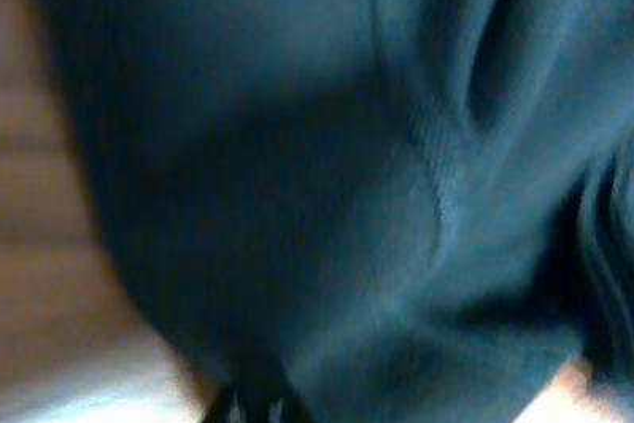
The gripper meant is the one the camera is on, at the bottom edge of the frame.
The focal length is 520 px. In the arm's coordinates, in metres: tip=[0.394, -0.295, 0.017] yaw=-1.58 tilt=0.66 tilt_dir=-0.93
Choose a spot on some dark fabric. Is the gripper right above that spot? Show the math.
Dark fabric: at (410, 128)
Spot straight below the gripper: (196, 369)
Error right in the image ~ 0.058 m
Error up in the image ~ 0.058 m
Image right, in the arm's axes = (cos(yaw), sin(yaw)) = (cos(-1.58), sin(-1.58)) = (-0.009, -1.000)
Image up, in the arm's axes = (-sin(yaw), cos(yaw)) = (1.000, -0.009)
Move = error right * image right + error up * image up = 0.058 * (-0.009, -1.000) + 0.058 * (1.000, -0.009) = (0.057, -0.059) m
New position = tip + move = (0.394, -0.295) + (0.057, -0.059) = (0.451, -0.354) m
Distance to move = sqrt(0.057**2 + (-0.059)**2) = 0.082 m
Lined up (within 0.02 m)? 0.082 >= 0.02, so no
